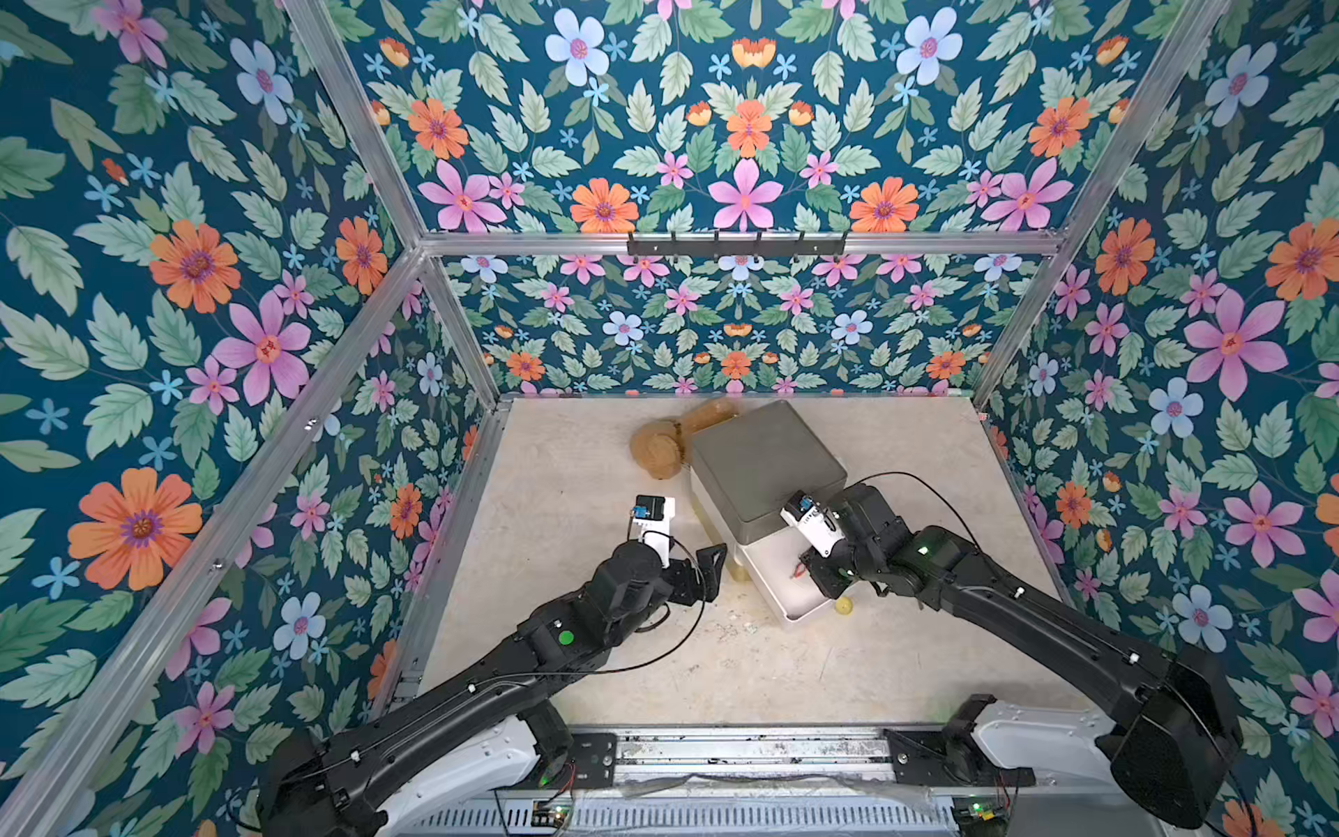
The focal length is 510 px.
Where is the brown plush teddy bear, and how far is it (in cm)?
(662, 446), 99.3 cm
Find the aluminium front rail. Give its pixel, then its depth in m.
(685, 781), 0.736 m
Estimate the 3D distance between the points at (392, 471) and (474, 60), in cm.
67.2
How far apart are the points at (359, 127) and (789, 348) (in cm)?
86.0
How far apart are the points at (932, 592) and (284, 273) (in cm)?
90.7
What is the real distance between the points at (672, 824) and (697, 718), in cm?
13.6
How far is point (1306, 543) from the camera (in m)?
0.59
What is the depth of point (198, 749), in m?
0.57
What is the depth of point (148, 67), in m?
0.52
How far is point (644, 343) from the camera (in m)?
1.16
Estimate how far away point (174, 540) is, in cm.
54.4
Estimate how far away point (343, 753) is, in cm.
42.7
